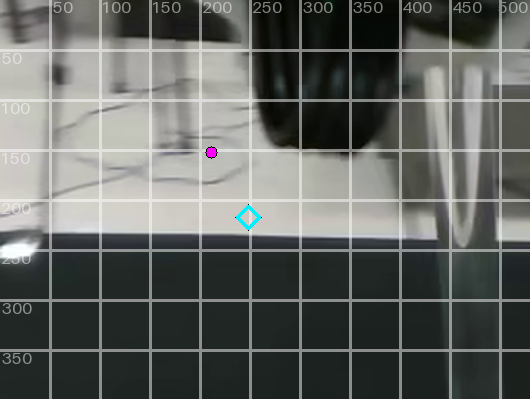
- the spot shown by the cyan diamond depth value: 2.31 metres.
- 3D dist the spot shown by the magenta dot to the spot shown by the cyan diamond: 0.28 metres.
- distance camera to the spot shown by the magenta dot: 2.55 metres.
